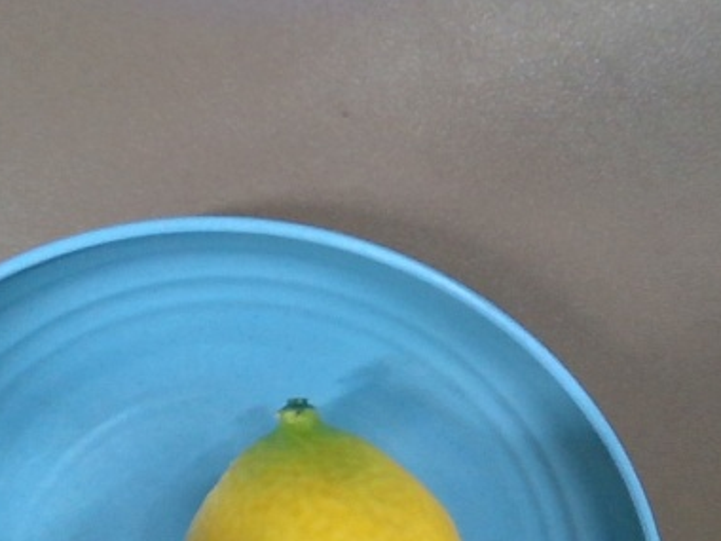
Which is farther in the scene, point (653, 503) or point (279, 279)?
point (653, 503)

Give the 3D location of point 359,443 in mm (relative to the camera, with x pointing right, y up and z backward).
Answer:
(0, -34, -143)

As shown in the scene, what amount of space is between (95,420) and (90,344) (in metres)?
0.018

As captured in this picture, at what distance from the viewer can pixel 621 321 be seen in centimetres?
17.3

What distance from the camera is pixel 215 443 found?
0.163 metres

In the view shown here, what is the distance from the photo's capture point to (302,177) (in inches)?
6.68

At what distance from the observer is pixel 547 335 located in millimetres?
173

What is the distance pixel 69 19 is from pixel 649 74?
130 mm

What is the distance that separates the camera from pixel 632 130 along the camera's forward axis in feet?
0.556

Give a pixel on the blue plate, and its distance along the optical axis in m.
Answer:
[12, 428], 0.159 m

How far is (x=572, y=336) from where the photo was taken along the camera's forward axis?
0.567 ft

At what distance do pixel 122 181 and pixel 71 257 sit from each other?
0.094 feet

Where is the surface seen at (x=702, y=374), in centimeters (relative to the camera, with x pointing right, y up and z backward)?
(8.3, -2.5, -17.4)

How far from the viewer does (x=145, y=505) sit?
16.4 centimetres

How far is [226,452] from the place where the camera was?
0.536ft

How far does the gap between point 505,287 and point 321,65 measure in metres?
0.065
